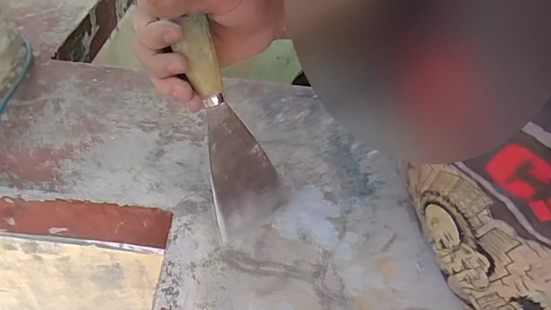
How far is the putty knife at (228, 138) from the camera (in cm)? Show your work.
Edges: (199, 13), (255, 225)
Physical span parallel to the image plane: about 16.5 cm
Apparent span = sqrt((255 - 199)^2 + (225 - 13)^2) = 219 px
Focal length: about 390 px
Distance = focal length * physical span / apparent span = 390 * 16.5 / 219 = 29.4 cm
